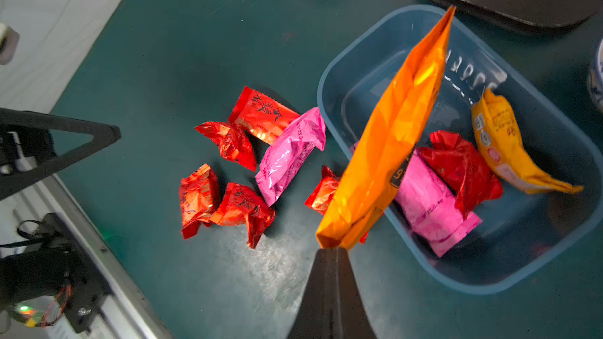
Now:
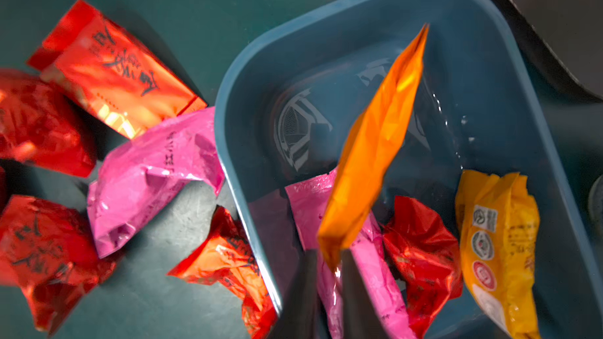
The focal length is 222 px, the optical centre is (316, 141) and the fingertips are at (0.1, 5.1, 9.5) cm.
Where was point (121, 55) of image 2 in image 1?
[264, 104]
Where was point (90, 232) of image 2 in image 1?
[261, 196]
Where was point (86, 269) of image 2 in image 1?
[264, 211]
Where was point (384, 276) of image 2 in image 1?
[431, 175]
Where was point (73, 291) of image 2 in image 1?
[260, 223]
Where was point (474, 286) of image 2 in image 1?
[495, 167]
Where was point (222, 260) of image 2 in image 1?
[331, 188]
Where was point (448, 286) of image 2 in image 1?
[465, 168]
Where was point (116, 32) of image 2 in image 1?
[261, 94]
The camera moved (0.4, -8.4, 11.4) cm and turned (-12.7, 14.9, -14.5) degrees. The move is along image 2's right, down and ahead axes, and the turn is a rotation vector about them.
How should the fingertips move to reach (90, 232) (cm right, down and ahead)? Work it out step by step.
Match in image 1: (261, 196)
Lens distortion: small
With the camera's turn undone = (261, 196) rotated by (12.7, -14.9, 14.5) degrees = (189, 125)
Disparity in y = 125 - 232 = -107 px
Pixels from centre = 125 - 141 = -16 px
Depth = (focal length · move down - pixels from centre · move ahead) / disparity = (222 · (-8.4) - (-16) · 11.4) / (-107) = (-1864.8 - (-182.4)) / (-107) = -1682.4 / (-107) = 15.7 cm
Right of the camera ≈ -16.1 cm
Down from the camera ≈ 6.1 cm
Offset = (right, down, depth) - fingertips = (-16.1, 6.1, 15.7) - (0.1, 5.1, 9.5) = (-16.2, 1.0, 6.2) cm
Between the fingers? no
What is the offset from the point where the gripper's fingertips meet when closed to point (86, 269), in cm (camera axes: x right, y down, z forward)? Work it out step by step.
Match in image 1: (264, 211)
Lens distortion: small
With the camera's turn undone = (264, 211) rotated by (12.7, -14.9, 14.5) degrees = (190, 141)
Disparity in y = 141 - 269 = -128 px
Pixels from centre = 141 - 141 = 0 px
Depth = (focal length · move down - pixels from centre · move ahead) / disparity = (222 · (-8.4) - 0 · 11.4) / (-128) = (-1864.8 - 0) / (-128) = -1864.8 / (-128) = 14.6 cm
Right of the camera ≈ -15.3 cm
Down from the camera ≈ 7.9 cm
Offset = (right, down, depth) - fingertips = (-15.3, 7.9, 14.6) - (0.1, 5.1, 9.5) = (-15.4, 2.8, 5.1) cm
Between the fingers? no
